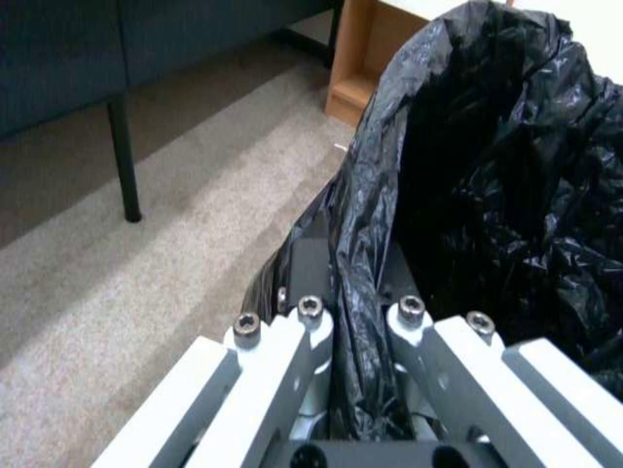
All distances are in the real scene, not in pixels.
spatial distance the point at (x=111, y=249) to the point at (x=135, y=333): 6 inches.
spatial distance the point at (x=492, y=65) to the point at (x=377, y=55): 42 inches.
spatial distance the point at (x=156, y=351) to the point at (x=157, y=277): 4 inches.
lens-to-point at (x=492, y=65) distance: 6 inches.
